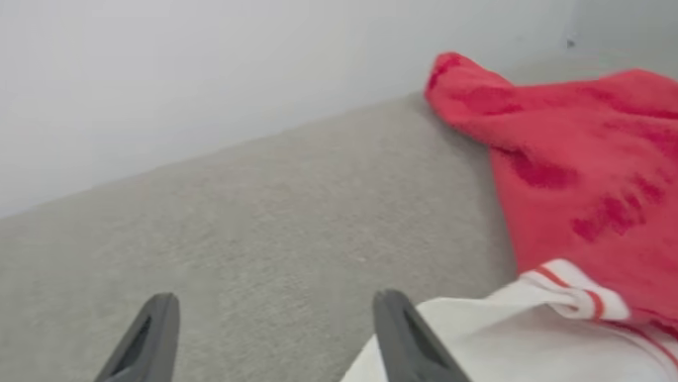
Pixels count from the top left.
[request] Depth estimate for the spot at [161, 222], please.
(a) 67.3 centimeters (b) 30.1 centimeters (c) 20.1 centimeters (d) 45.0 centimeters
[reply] (b) 30.1 centimeters
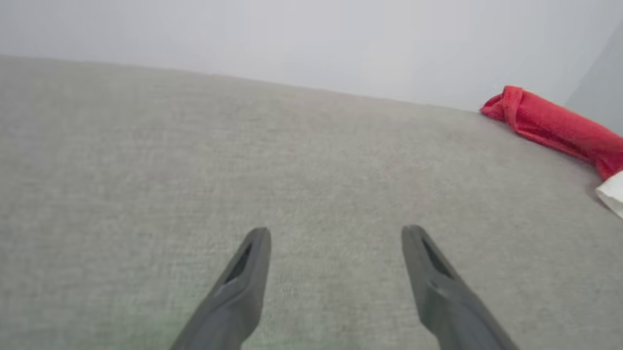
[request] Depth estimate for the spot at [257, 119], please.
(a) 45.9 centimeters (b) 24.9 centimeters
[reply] (b) 24.9 centimeters
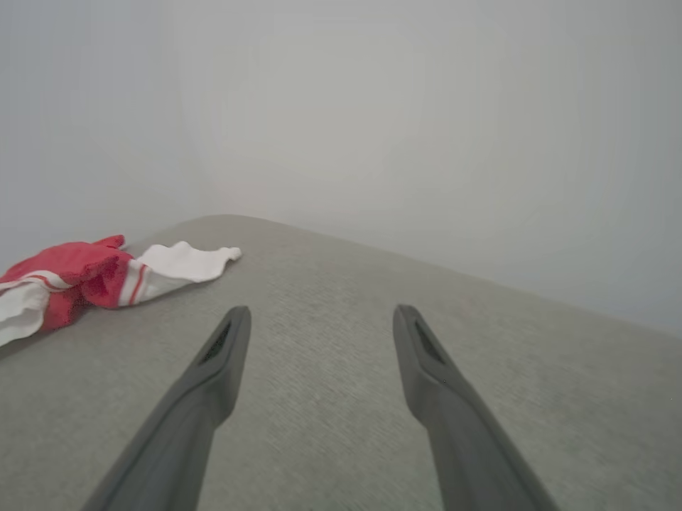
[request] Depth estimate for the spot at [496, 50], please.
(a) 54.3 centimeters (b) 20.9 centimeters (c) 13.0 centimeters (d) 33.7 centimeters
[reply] (d) 33.7 centimeters
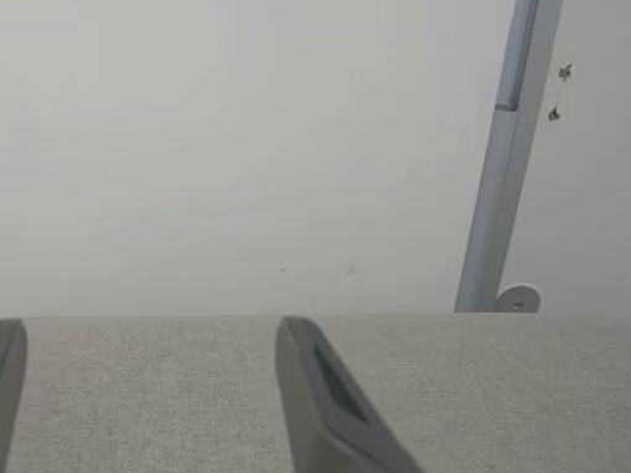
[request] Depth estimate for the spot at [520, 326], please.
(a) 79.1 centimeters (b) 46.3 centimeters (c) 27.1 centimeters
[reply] (b) 46.3 centimeters
